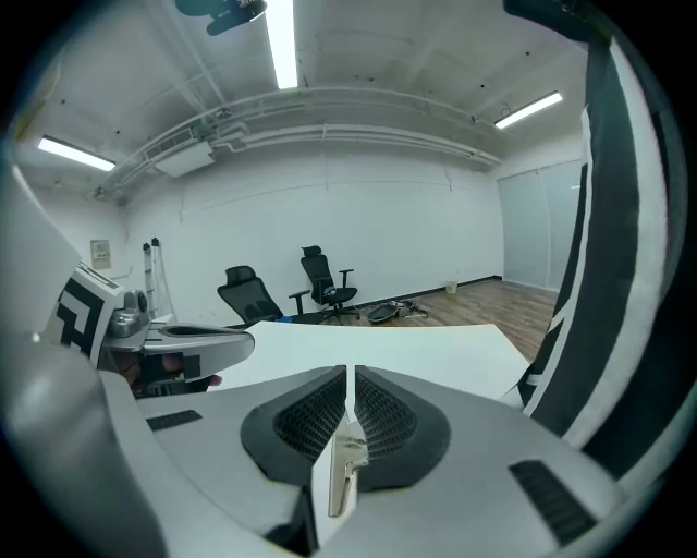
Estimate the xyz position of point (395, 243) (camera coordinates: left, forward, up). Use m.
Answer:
(-0.771, 2.615, 0.659)

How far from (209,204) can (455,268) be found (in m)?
4.505

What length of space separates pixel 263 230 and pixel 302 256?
2.334 ft

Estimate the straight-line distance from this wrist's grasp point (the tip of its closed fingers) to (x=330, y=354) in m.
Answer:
0.358

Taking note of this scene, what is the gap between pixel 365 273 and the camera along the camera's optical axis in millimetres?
2621

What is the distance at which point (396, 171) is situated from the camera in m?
2.397

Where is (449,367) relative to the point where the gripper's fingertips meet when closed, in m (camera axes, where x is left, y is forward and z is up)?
(-0.233, 0.207, -0.138)

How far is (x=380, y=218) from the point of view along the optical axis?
249.5 centimetres

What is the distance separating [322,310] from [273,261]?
1.063 metres

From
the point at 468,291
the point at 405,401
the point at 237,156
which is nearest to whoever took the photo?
the point at 405,401

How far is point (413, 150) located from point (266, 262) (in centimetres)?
317.7

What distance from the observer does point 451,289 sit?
109.47 inches

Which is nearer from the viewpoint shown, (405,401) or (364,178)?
(405,401)

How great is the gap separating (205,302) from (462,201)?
5.063 meters

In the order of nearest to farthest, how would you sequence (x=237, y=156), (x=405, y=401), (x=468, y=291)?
(x=405, y=401) → (x=237, y=156) → (x=468, y=291)

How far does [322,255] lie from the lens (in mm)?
2411

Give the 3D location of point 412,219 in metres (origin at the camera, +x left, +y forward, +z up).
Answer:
(-1.072, 2.589, 1.088)

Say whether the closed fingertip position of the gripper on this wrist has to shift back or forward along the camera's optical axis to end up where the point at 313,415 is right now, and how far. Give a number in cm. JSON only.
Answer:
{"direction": "back", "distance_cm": 4.0}

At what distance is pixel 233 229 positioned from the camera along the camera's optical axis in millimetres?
2108

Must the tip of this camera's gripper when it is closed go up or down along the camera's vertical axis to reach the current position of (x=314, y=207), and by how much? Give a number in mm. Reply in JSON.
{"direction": "up", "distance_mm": 1182}

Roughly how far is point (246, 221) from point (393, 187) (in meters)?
2.376

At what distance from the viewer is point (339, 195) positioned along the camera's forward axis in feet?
7.601

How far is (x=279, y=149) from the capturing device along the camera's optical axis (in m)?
2.000

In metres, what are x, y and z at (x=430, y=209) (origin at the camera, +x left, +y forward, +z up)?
(-1.456, 2.614, 1.318)

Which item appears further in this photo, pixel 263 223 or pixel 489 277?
pixel 489 277

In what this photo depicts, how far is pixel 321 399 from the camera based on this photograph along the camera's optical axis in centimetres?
7.3

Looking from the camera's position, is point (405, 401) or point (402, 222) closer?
point (405, 401)
